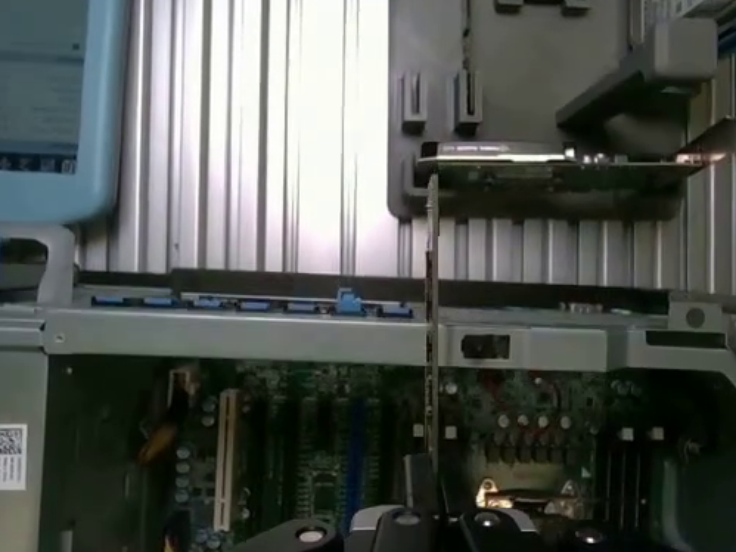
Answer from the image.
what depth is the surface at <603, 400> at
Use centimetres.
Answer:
38.6 cm.
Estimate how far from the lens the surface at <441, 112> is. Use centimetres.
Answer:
39.3 cm.
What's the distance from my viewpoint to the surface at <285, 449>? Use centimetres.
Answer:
38.1 cm.
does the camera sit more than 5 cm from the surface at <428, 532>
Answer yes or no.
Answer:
Yes.
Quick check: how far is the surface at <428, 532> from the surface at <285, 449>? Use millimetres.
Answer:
298 mm.
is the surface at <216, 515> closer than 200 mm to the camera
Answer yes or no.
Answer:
No.
